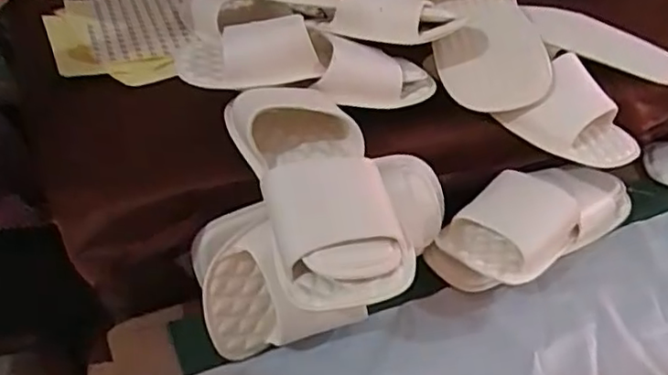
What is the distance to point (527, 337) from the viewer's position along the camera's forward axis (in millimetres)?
538

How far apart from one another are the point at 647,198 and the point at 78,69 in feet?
2.033

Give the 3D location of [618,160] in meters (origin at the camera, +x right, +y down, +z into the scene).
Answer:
(0.264, -0.025, 0.588)

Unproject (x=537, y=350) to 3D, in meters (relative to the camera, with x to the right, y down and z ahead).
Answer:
(0.171, 0.137, 0.531)

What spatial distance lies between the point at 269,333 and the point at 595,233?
1.096 ft

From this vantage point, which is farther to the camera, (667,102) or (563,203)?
(667,102)

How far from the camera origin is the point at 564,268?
1.986 feet

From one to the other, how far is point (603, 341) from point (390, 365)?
189 mm

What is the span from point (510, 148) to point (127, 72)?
15.38 inches

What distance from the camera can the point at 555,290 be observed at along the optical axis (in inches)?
22.98

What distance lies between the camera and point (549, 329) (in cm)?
54.6

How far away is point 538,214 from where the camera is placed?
0.580m

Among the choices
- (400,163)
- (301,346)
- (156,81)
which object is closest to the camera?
(301,346)

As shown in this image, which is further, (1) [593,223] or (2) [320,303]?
(1) [593,223]

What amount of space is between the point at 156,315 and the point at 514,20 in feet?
1.490

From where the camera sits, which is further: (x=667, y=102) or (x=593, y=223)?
(x=667, y=102)

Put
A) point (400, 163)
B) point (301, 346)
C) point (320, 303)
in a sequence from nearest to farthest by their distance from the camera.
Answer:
point (320, 303), point (301, 346), point (400, 163)

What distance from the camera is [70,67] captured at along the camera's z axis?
2.120ft

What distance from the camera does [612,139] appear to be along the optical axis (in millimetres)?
607

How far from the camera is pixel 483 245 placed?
58.7 cm

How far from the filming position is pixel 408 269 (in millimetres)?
462

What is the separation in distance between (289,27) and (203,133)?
182mm

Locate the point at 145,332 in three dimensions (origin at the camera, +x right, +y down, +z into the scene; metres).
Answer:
(-0.159, 0.122, 0.532)
